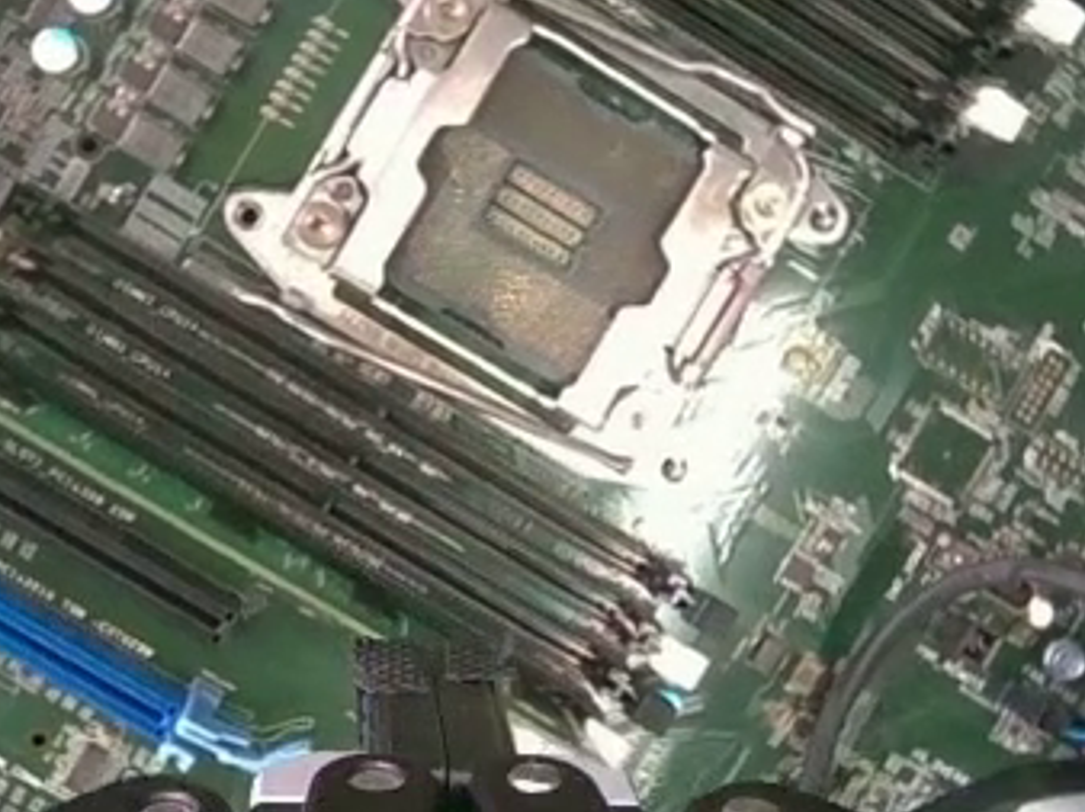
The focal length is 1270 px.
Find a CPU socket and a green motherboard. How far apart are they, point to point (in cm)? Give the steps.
CPU socket: at (547, 207), depth ~ 23.8 cm
Green motherboard: at (932, 399), depth ~ 24.5 cm
Difference in the image plane ~ 8.4 cm
Depth difference = 24.5 - 23.8 = 0.7 cm
Distance = sqrt(difference in the image plane**2 + depth difference**2) = sqrt(8.4**2 + 0.7**2) = 8.4 cm
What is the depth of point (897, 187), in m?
0.243
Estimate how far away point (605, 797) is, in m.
0.106
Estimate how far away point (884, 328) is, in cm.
24.4
